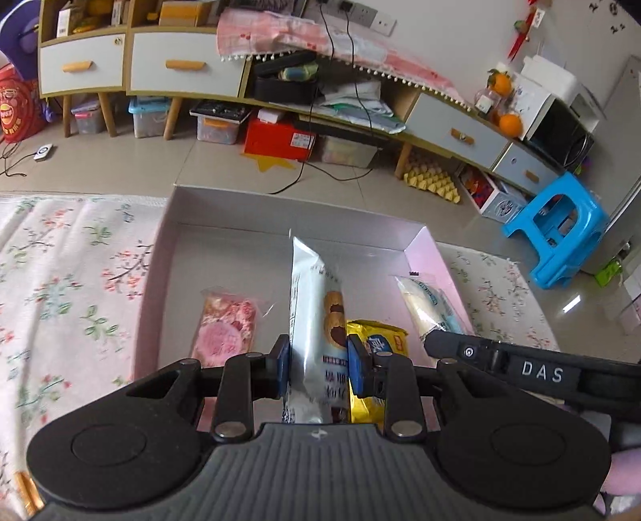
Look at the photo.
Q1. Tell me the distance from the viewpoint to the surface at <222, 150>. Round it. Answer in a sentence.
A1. The distance between the camera and the surface at <222, 150> comes out to 92 centimetres.

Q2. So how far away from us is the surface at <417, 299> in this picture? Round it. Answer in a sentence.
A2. Judging by eye, the surface at <417, 299> is 21 centimetres from the camera.

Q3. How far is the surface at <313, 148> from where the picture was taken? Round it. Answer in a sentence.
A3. The estimated depth of the surface at <313, 148> from the camera is 102 centimetres.

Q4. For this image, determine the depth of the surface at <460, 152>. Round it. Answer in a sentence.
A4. The picture puts the surface at <460, 152> at a depth of 100 centimetres.

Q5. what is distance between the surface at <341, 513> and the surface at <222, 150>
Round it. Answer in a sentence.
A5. The distance of the surface at <341, 513> from the surface at <222, 150> is about 104 centimetres.

